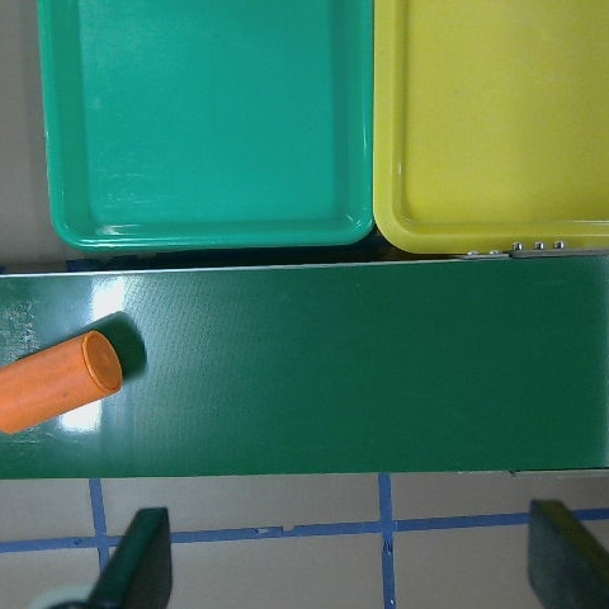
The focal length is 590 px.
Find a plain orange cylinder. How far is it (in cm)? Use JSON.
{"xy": [75, 373], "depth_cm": 39.4}
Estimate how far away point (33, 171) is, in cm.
47.5
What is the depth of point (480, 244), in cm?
44.1
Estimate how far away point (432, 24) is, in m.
0.451
